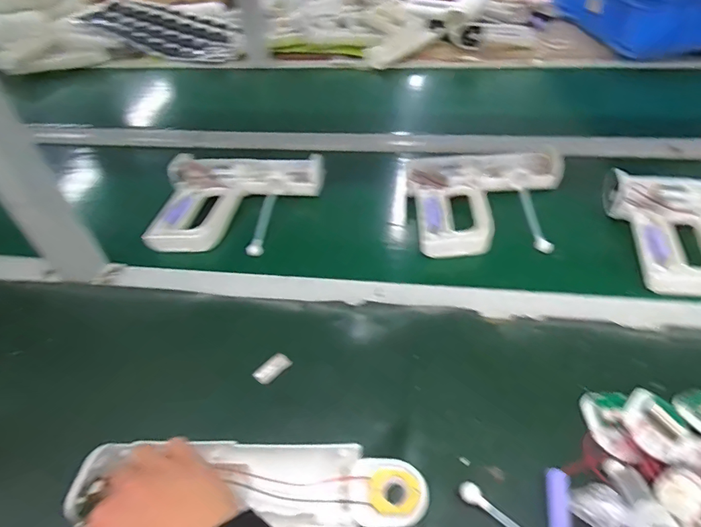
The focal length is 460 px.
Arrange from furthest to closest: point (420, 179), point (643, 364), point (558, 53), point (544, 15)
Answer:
point (544, 15) → point (558, 53) → point (420, 179) → point (643, 364)

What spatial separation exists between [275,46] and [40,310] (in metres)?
0.873

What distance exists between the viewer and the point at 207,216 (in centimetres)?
62.1

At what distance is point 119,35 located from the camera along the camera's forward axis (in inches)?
45.51

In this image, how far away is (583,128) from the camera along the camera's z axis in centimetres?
101.2

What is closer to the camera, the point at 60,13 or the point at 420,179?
the point at 420,179

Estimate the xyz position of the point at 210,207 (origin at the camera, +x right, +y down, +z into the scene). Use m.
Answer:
(-0.194, -0.078, 0.640)

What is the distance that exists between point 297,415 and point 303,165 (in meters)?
0.338

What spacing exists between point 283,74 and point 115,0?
26.26 inches

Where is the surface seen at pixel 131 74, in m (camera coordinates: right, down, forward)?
(-0.596, -0.512, 1.257)

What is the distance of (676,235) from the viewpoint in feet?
1.778

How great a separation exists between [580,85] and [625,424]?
33.04 inches

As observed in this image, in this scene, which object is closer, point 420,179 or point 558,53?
point 420,179

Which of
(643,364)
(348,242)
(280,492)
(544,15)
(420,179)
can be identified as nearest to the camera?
(280,492)

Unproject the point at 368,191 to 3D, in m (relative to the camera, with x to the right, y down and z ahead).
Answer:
(0.031, -0.121, 0.774)

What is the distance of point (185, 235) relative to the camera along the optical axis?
58.3cm

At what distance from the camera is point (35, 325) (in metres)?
0.502

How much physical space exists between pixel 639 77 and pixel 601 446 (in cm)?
89.0

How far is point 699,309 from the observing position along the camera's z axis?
0.473m

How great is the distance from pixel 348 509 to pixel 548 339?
0.820ft

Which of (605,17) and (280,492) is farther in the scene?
(605,17)

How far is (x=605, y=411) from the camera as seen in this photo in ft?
1.304

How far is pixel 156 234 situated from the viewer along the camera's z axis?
0.591 m
